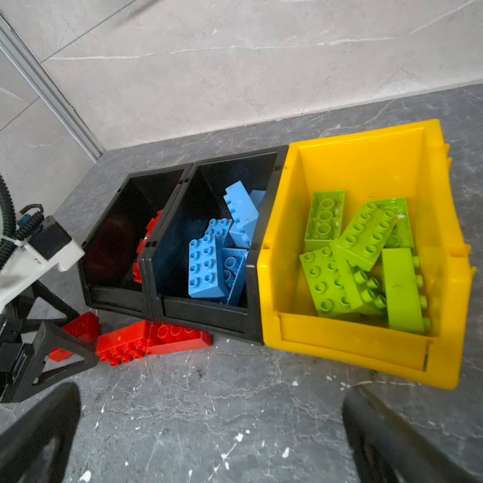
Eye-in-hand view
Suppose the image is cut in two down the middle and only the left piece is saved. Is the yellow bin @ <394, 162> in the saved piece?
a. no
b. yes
a
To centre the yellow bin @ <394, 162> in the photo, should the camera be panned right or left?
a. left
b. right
b
